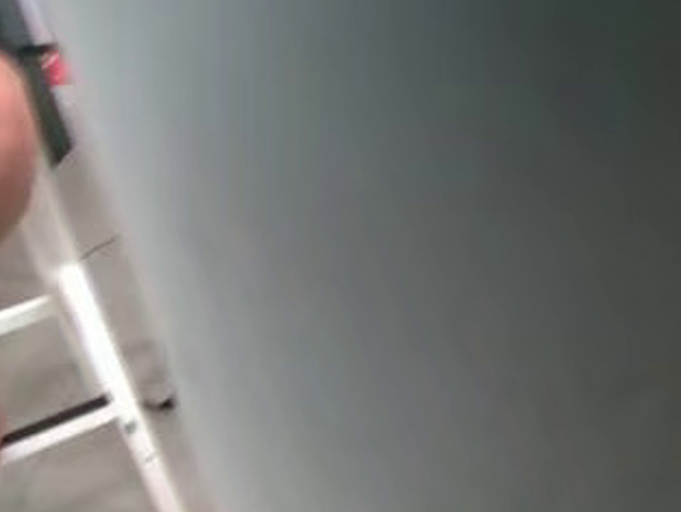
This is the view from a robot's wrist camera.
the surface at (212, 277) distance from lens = 4.9 cm
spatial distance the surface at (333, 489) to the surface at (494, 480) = 1.0 cm
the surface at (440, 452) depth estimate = 4.7 cm
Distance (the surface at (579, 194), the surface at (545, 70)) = 0.6 cm
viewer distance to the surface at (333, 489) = 5.1 cm
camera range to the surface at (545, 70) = 4.1 cm
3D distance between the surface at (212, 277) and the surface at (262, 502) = 1.6 cm
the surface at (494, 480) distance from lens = 4.7 cm
